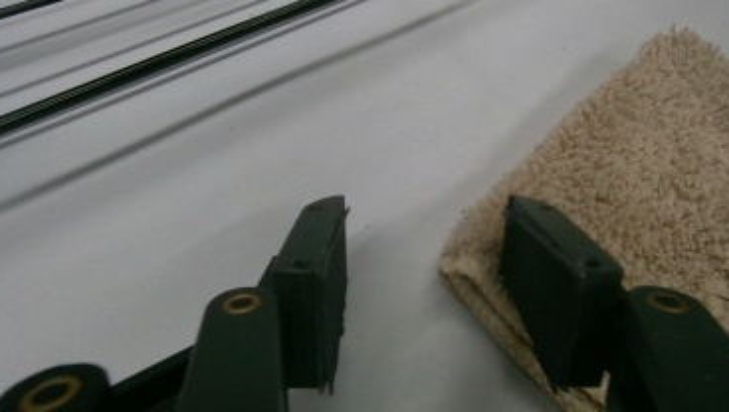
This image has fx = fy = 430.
The depth of the surface at (x=363, y=387) is 11 cm.
The depth of the rack at (x=161, y=58) is 14 cm.
The depth of the surface at (x=541, y=171) is 10 cm.
